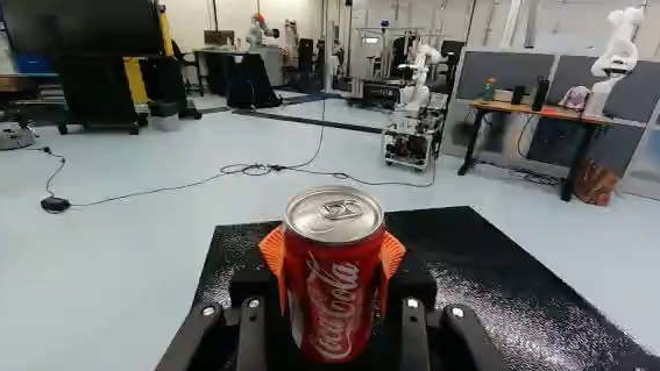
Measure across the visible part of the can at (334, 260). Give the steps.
True size ≈ 11.4 cm
Endpoints: (334, 186), (334, 362)
Size in the image = 362 - 186 = 176 px
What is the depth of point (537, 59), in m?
2.628
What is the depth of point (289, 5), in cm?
731.6
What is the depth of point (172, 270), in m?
1.437
